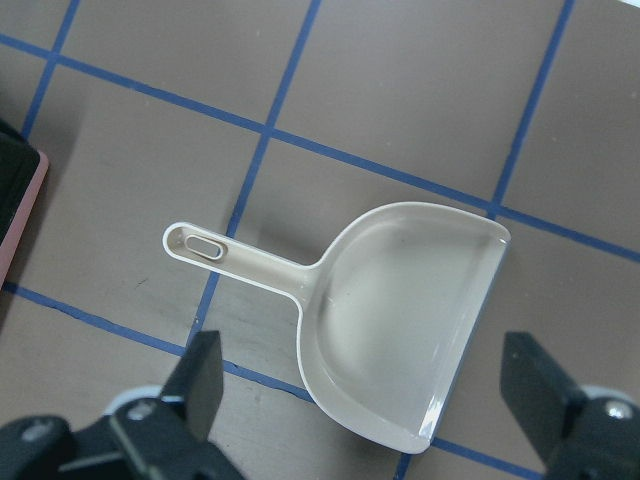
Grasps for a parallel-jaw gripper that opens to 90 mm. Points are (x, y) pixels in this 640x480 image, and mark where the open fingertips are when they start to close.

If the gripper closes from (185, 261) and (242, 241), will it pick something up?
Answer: No

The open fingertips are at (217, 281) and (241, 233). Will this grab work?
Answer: Yes

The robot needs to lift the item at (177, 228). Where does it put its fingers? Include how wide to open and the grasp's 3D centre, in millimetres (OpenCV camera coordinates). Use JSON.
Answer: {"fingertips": [[205, 279], [226, 225]], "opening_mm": 57, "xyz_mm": [-107, 14, 457]}

